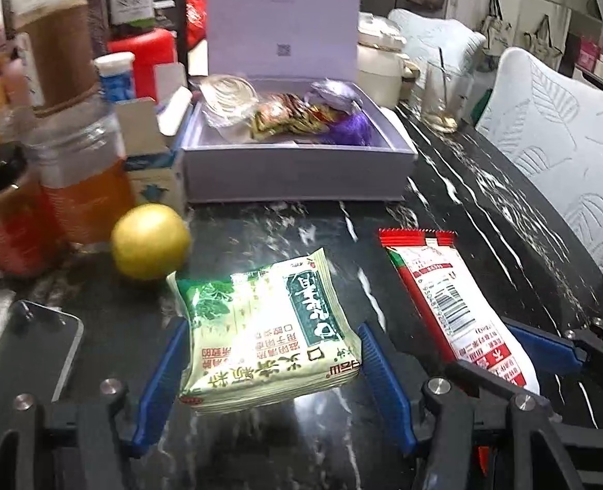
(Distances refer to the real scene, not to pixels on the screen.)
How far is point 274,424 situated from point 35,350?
0.173 meters

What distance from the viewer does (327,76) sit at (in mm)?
428

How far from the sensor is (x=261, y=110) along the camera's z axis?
1.175 ft

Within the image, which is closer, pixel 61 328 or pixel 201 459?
pixel 201 459

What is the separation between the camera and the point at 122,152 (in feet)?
0.682

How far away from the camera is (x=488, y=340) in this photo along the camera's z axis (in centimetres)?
12.8

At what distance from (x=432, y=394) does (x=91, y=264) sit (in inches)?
10.28

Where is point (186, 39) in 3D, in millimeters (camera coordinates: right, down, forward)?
(-163, -307, 376)

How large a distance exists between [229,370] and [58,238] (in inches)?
8.64

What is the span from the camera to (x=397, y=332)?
0.705 ft

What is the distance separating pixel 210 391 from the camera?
9.9 centimetres

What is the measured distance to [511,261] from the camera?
28.0 centimetres

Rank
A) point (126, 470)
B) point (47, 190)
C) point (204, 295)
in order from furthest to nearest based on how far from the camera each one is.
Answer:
point (47, 190), point (204, 295), point (126, 470)

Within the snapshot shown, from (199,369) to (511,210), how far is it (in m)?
0.405

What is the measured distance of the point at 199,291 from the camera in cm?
12.2

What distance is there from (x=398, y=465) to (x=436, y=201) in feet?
0.908

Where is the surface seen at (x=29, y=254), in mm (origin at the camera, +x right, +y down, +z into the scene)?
(-221, 9, 189)

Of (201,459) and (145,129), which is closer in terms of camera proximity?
(201,459)

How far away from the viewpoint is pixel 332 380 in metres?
0.109

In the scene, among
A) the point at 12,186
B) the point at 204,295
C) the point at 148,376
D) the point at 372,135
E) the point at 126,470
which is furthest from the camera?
the point at 372,135

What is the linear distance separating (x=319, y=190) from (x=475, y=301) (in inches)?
7.67

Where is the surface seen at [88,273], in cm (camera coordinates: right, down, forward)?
(-17.4, 2.5, 21.7)
